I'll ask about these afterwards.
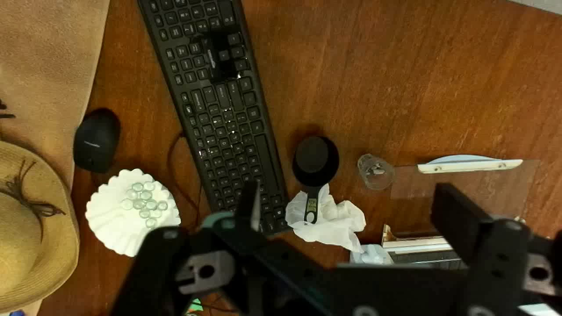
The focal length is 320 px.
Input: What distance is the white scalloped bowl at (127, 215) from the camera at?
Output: about 0.57 meters
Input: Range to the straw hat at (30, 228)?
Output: about 0.51 meters
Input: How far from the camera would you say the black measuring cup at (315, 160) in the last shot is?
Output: about 0.57 meters
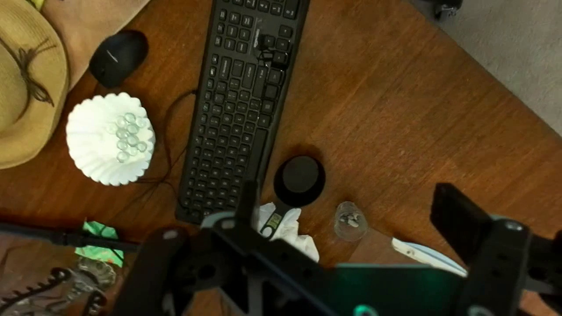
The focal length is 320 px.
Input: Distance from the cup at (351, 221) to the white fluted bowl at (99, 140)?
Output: about 0.45 meters
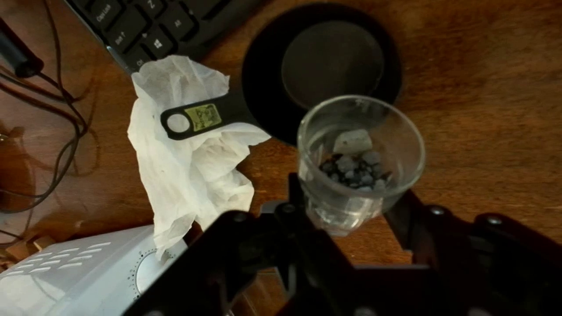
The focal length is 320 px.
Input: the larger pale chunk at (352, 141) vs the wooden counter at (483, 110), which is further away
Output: the wooden counter
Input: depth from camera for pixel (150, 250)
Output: about 0.26 meters
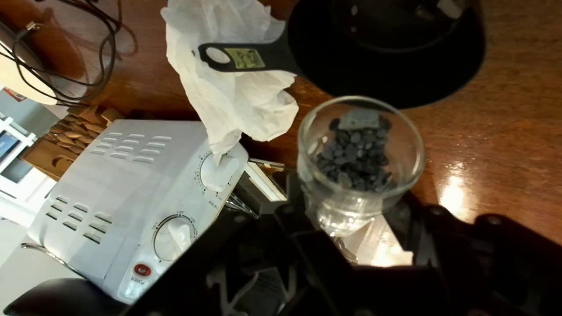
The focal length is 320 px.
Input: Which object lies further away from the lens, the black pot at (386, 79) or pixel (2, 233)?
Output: pixel (2, 233)
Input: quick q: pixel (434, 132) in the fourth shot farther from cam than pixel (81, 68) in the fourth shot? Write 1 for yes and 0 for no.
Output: 0
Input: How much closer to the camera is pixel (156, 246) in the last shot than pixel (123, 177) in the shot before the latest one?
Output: 0.05 meters
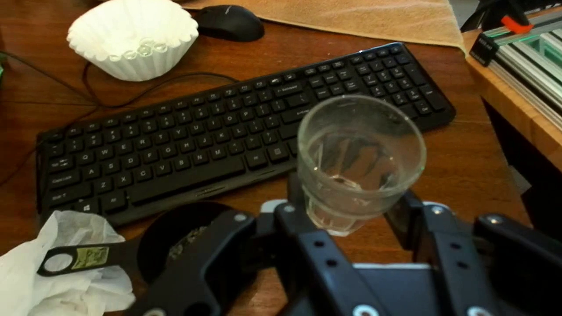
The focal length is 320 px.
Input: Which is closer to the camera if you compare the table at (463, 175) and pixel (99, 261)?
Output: pixel (99, 261)
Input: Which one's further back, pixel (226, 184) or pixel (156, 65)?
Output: pixel (156, 65)
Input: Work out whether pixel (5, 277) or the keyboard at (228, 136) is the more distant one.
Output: the keyboard at (228, 136)
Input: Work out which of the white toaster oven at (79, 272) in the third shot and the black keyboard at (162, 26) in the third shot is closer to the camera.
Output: the black keyboard
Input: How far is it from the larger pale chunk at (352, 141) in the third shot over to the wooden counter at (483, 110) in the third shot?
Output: about 0.09 meters
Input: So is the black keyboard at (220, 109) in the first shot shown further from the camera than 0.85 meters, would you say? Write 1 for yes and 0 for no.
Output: 0
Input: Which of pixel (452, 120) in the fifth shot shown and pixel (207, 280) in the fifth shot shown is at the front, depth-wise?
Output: pixel (207, 280) in the fifth shot shown
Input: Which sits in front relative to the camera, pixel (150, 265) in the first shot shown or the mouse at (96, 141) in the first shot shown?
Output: pixel (150, 265) in the first shot shown
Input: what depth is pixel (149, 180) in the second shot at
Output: about 0.58 meters
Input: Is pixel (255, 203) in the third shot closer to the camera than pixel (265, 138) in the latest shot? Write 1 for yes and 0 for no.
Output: 1
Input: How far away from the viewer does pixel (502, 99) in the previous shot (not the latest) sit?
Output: about 0.18 meters
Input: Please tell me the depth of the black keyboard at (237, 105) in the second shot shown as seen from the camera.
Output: about 0.51 meters
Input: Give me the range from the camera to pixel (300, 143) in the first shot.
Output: about 0.55 meters
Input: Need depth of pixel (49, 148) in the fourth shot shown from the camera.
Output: about 0.52 meters
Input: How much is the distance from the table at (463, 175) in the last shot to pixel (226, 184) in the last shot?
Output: about 0.25 meters
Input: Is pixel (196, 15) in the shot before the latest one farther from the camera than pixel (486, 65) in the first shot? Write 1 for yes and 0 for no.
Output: 0
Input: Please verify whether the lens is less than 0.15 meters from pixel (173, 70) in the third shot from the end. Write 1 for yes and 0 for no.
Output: 0
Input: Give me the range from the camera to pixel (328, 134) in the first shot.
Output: about 0.56 meters
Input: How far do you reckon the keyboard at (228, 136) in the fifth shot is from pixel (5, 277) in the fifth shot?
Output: about 0.21 meters
